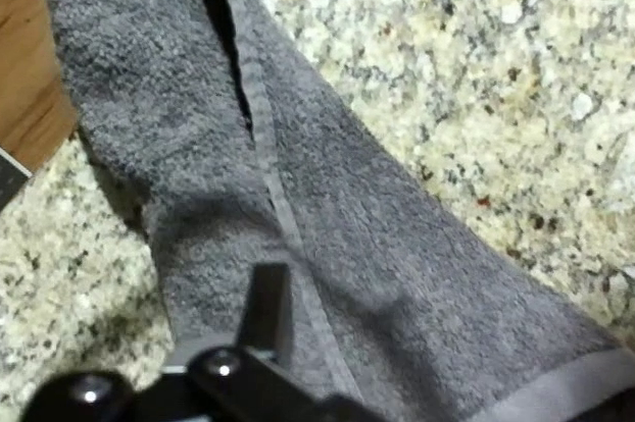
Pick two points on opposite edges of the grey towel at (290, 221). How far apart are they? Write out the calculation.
Real span ~ 11.6 cm
Opposite edges: (176, 337), (373, 138)
Apparent span = sqrt((373 - 176)**2 + (337 - 138)**2) = 280 px
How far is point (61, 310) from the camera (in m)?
0.352
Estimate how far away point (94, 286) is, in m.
0.352
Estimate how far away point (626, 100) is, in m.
0.355
